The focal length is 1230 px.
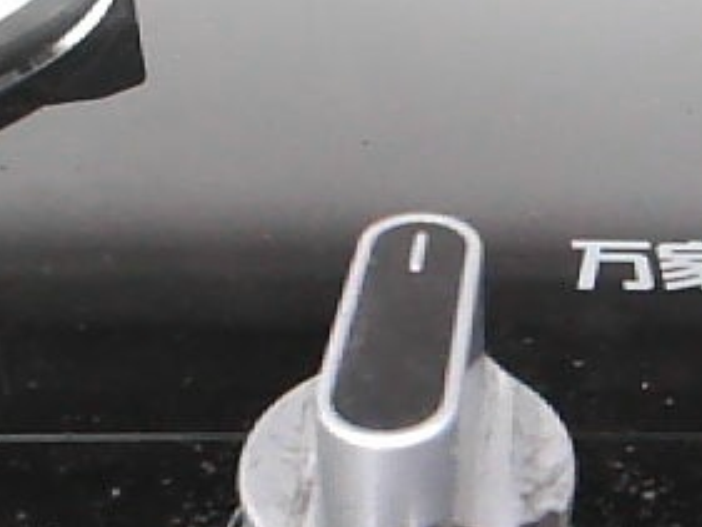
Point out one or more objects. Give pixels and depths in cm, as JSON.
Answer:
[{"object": "silver stove knob", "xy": [403, 403], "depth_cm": 13.1}]

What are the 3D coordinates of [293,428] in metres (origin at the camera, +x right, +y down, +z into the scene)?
(-0.007, 0.021, 0.161)

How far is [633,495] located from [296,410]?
0.050m

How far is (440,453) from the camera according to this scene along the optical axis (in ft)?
0.424

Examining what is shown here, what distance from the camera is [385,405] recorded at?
0.130 m

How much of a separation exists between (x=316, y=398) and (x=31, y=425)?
0.074m

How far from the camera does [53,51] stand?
0.294 metres

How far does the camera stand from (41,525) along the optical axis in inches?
6.90

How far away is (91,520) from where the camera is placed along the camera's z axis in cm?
17.5

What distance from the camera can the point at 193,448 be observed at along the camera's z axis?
186mm

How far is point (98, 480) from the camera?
0.181m

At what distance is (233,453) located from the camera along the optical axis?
18.4 cm

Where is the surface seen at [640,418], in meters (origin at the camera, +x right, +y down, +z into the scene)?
(0.044, 0.024, 0.185)

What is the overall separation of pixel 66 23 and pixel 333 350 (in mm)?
184
